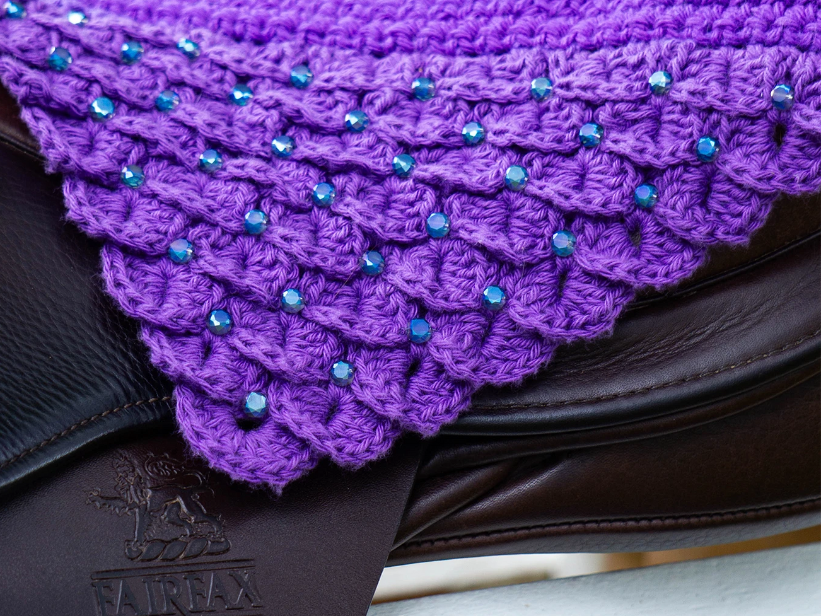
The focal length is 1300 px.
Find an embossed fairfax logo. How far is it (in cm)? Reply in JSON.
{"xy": [169, 550], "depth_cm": 34.2}
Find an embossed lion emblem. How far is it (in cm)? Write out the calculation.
Location: (164, 508)
Edges: (113, 466), (223, 552)
Apparent size = √((223 − 113)² + (552 − 466)²) = 140 px
Physical size ≈ 3.7 cm
Distance = focal length × physical size ÷ apparent size = 1300 × 3.7 ÷ 140 = 34.4 cm
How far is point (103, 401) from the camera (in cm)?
34.2
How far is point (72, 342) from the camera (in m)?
0.341
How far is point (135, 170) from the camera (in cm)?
33.7
